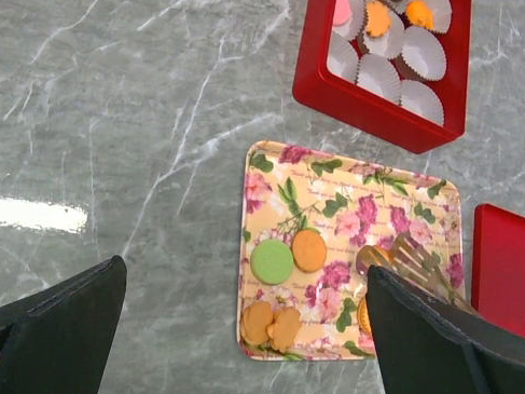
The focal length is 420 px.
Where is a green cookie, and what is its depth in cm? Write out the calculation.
Position in the image: (271, 257)
Opposite edges: (256, 246), (287, 277)
Apparent size = sqrt((287 - 256)**2 + (277 - 246)**2) = 44 px
True size ~ 4.4 cm
Depth = focal length * true size / apparent size = 420 * 4.4 / 44 = 42.0 cm
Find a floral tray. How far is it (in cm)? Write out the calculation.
Position in the image: (360, 203)
Opposite edges: (347, 358), (357, 161)
Apparent size = sqrt((357 - 347)**2 + (358 - 161)**2) = 197 px
True size ~ 21.3 cm
Depth = focal length * true size / apparent size = 420 * 21.3 / 197 = 45.4 cm
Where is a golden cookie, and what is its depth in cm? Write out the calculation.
Position in the image: (309, 250)
Opposite edges: (308, 229), (308, 272)
Apparent size = 272 - 229 = 43 px
True size ~ 4.4 cm
Depth = focal length * true size / apparent size = 420 * 4.4 / 43 = 43.0 cm
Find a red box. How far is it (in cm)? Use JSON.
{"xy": [321, 90], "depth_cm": 43.5}
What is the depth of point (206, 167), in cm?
41.2
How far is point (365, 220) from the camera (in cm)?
47.7
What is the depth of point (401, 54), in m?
0.512
